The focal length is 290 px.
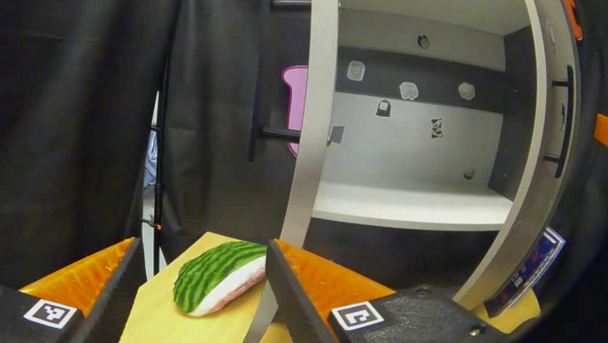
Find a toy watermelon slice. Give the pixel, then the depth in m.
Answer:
[217,276], 0.516 m

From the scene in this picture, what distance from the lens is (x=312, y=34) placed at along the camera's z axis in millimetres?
132

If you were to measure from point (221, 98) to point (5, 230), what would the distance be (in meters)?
0.669

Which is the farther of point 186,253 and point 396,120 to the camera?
point 186,253

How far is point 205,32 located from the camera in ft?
2.217

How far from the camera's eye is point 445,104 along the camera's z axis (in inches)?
23.85

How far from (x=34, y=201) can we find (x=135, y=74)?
0.418 meters

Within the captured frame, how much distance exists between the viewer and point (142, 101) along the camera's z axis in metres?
0.595

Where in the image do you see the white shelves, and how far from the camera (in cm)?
(406, 206), 50.2 cm

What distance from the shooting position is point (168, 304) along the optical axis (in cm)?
50.8

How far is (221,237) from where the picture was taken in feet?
2.838

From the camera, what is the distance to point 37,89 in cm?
31.7

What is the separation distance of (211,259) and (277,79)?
52.9 cm

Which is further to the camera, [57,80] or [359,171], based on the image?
[359,171]

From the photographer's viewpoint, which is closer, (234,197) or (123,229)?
(123,229)

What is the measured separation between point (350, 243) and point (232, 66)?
61.5 cm

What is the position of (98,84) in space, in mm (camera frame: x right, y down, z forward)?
(-424, -199, 451)

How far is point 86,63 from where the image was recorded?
0.399 metres

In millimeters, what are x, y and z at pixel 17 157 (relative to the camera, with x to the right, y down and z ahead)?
(-495, 1, 310)
